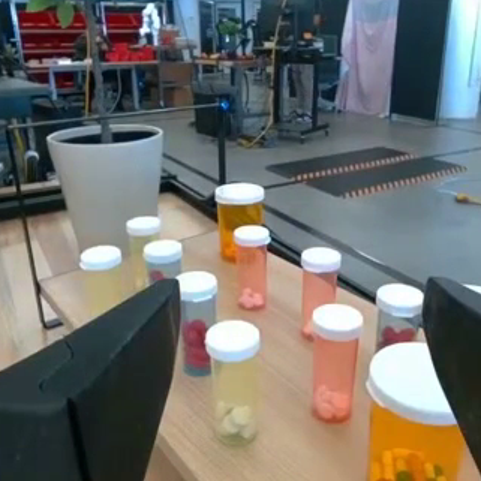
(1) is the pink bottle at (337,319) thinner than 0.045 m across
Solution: yes
